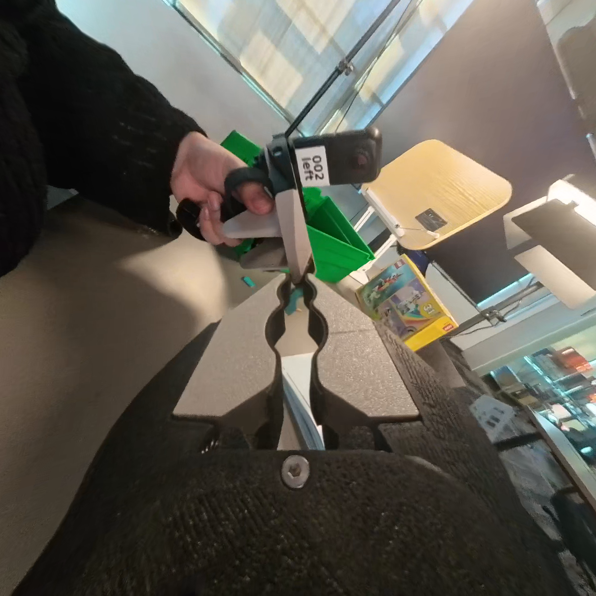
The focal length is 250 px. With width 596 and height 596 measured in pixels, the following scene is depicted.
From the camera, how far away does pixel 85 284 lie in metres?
0.200

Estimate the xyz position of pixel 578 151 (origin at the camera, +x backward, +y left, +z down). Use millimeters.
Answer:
(-1398, -1570, -818)

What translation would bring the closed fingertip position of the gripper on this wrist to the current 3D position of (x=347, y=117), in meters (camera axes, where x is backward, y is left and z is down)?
(-2.356, -0.497, -1.798)

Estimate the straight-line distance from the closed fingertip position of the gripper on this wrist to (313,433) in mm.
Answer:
169

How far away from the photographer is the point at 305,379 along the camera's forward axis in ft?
0.949

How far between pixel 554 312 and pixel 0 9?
590.8cm

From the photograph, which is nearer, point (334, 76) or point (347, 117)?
point (334, 76)

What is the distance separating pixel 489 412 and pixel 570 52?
2190 millimetres

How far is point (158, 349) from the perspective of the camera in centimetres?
20.7

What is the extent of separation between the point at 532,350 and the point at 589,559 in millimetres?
3382

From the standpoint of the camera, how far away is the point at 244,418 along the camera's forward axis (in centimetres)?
6.7

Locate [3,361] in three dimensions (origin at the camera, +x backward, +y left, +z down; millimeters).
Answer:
(-144, 169, 36)

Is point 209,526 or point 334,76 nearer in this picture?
point 209,526

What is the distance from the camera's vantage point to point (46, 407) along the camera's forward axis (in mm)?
144

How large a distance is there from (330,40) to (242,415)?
307.0 cm

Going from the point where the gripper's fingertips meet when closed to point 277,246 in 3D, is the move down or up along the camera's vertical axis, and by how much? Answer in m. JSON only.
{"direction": "up", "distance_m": 0.028}

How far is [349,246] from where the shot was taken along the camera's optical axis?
17.22 inches

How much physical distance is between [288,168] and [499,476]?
0.179 metres

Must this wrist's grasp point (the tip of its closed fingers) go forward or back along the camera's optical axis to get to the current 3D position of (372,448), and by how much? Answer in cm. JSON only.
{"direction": "back", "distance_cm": 9.6}

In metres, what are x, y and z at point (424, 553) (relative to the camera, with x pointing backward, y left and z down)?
(-0.040, -0.020, 0.041)

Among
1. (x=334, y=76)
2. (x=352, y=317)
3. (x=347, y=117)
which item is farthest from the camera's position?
(x=347, y=117)

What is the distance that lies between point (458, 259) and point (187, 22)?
9.337 ft

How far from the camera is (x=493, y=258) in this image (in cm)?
183.5

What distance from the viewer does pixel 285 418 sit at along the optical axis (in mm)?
249

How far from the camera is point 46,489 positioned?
0.413 ft

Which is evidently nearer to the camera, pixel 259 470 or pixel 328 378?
pixel 259 470

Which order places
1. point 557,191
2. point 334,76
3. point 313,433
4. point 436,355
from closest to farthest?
point 313,433, point 557,191, point 436,355, point 334,76
